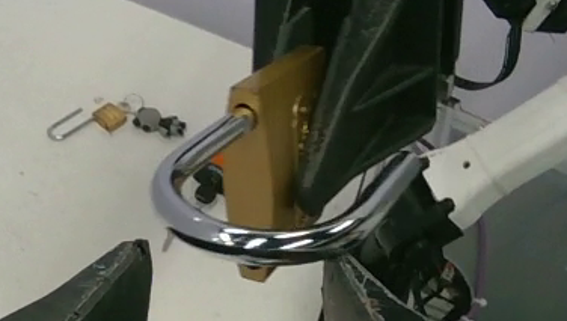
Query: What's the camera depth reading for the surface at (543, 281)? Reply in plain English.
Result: The camera is separated from the surface at (543, 281) by 29.7 in.
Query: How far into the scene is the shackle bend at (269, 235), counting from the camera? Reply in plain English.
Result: Relative to the camera, the shackle bend at (269, 235) sits at a depth of 5.5 in.
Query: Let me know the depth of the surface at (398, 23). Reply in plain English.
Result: The estimated depth of the surface at (398, 23) from the camera is 9.0 in.
